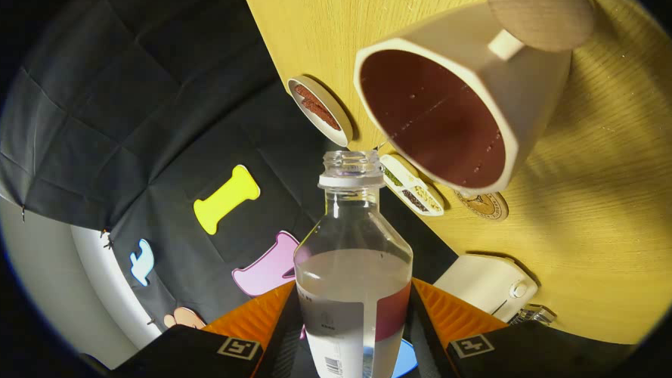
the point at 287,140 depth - 87.1 centimetres
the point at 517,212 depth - 26.0 centimetres
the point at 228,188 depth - 87.0 centimetres
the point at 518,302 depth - 32.2 centimetres
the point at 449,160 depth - 12.8 centimetres
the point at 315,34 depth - 30.7 centimetres
